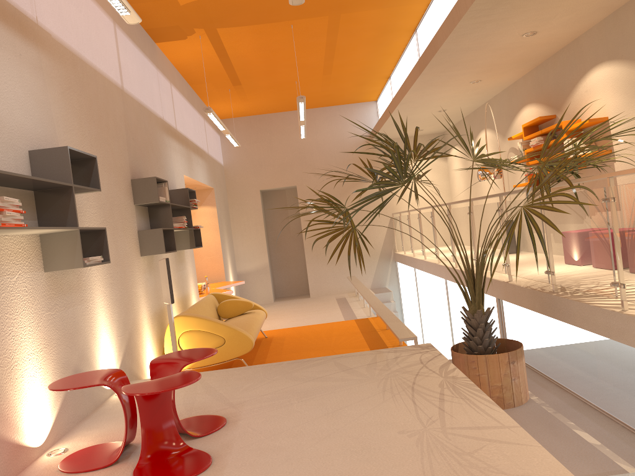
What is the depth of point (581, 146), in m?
6.310
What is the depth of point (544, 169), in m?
7.250
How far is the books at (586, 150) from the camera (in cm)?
624.8
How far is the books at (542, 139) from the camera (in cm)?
730.1
